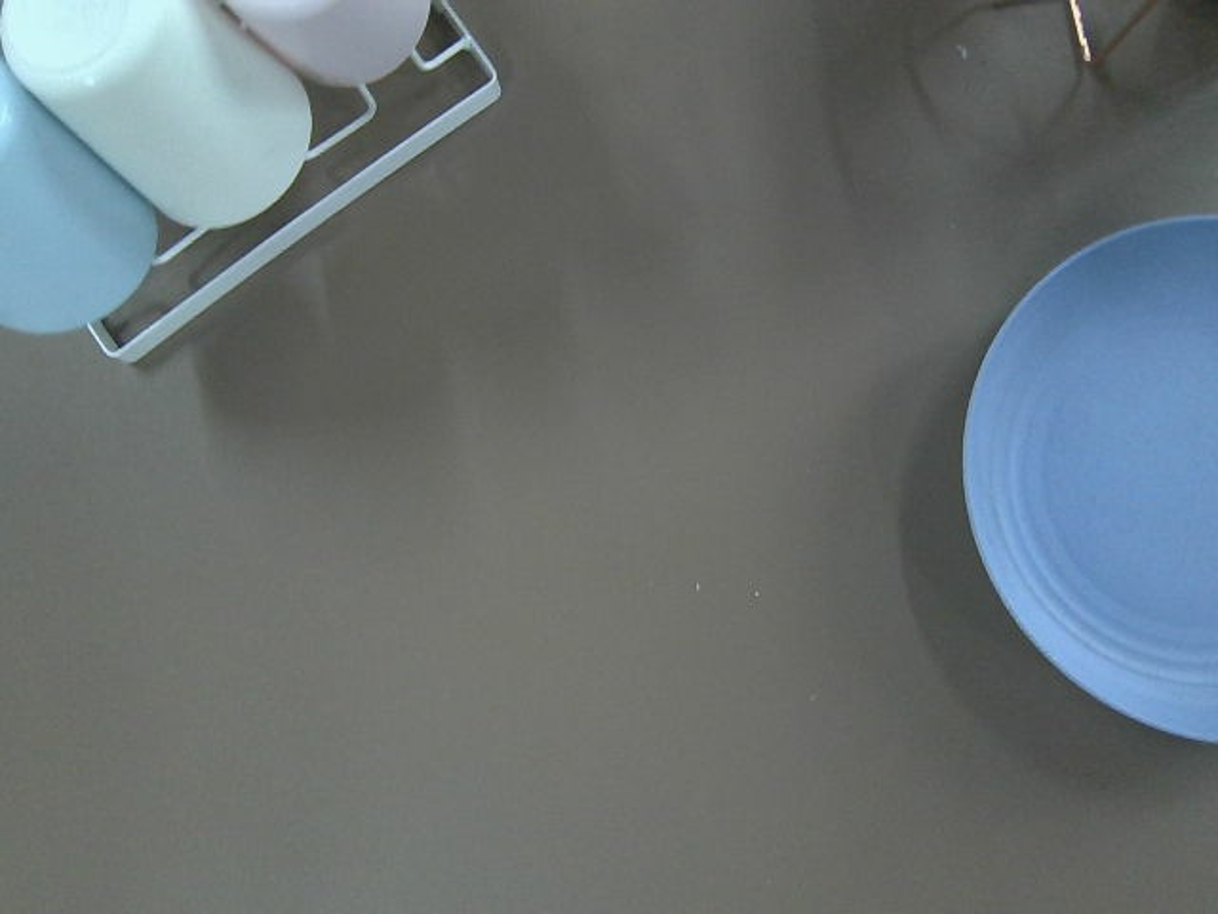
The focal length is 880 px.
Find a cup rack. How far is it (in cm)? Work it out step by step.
Location: (200, 265)
Endpoints: (91, 330), (477, 41)
Apparent span = √((477 - 91)² + (330 - 41)²) = 482 px
Actual span ≈ 23.5 cm
Distance = focal length × actual span / apparent span = 880 × 23.5 / 482 = 42.9 cm
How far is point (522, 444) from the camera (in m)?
0.420
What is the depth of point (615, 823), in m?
0.399
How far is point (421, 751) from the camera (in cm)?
40.7
